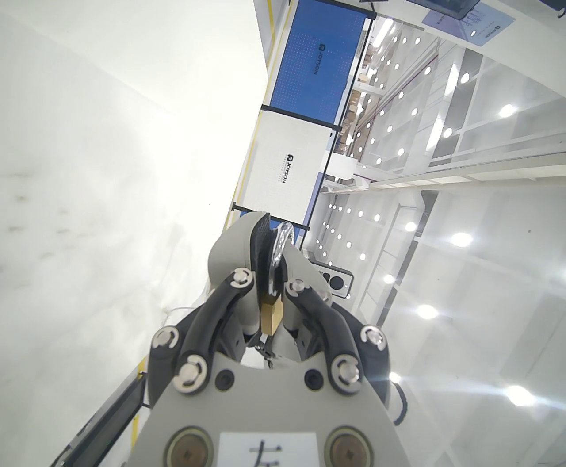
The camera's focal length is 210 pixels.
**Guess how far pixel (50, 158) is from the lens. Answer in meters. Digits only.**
0.11

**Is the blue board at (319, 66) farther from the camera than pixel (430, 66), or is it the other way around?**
pixel (430, 66)

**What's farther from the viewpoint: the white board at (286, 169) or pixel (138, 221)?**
white board at (286, 169)

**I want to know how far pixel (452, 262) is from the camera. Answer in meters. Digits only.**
7.64

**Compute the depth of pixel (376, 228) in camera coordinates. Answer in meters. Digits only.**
10.53

